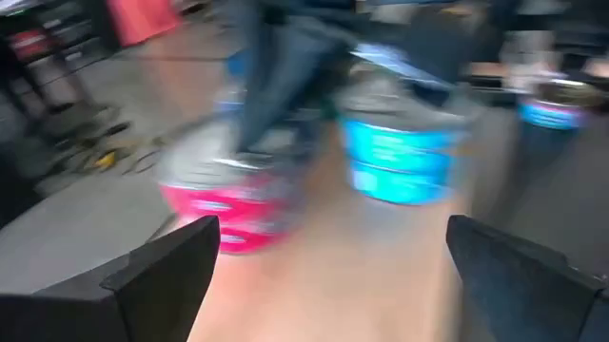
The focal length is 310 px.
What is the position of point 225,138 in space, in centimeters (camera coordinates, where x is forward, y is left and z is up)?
(18.5, 4.9, 2.2)

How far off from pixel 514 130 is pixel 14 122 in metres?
3.207

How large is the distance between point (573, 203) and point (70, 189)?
100.07 inches

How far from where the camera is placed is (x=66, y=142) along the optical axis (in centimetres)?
254.4

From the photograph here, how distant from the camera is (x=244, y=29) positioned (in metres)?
0.158

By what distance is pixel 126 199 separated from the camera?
1883 mm

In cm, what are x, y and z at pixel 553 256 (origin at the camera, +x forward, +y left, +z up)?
(7.3, -5.9, -2.0)

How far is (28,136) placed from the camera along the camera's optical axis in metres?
2.478

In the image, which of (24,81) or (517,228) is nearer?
(517,228)

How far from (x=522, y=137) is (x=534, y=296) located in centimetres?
48.3

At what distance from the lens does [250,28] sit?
0.157m

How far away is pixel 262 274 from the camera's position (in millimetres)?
189

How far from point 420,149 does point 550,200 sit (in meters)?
0.290

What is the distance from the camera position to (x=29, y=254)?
5.402 feet

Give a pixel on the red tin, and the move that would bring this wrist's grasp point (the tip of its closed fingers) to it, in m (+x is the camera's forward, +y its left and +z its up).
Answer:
[238,204], offset (0.071, 0.050, 0.001)

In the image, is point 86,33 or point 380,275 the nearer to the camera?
point 380,275

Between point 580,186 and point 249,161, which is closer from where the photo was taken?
point 249,161

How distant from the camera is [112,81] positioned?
11.565 ft
